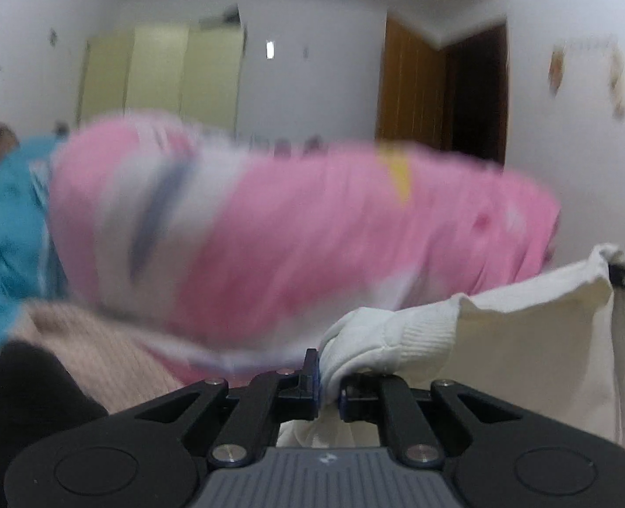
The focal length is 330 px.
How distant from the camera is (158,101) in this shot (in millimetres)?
1761

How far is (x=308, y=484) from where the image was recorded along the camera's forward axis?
4.9 cm

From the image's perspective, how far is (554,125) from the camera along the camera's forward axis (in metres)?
1.33

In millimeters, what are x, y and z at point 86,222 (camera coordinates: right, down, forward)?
(-226, -37, 270)

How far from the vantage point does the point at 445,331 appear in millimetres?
109

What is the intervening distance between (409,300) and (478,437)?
0.983 feet

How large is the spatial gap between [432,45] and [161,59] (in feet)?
6.59

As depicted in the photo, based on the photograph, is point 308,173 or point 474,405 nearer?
point 474,405

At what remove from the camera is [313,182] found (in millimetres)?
336

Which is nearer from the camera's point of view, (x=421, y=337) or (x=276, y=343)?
(x=421, y=337)

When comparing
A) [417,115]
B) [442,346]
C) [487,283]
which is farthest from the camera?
[417,115]

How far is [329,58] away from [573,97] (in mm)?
1774

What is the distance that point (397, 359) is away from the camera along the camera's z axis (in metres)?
0.11

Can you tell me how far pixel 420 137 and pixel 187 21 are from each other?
6.723ft

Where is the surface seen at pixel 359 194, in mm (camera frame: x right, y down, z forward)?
(51, -66, 351)

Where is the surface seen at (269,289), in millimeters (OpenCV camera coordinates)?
(-38, 31, 284)

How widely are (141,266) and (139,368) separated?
4.16 inches

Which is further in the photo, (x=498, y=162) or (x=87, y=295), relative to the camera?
(x=498, y=162)

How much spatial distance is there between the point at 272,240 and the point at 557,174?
5.768 feet

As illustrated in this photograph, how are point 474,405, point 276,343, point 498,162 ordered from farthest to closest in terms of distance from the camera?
point 498,162
point 276,343
point 474,405

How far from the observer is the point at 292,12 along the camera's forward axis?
206.7 cm

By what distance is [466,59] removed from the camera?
2.03m

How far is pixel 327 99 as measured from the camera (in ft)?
7.64
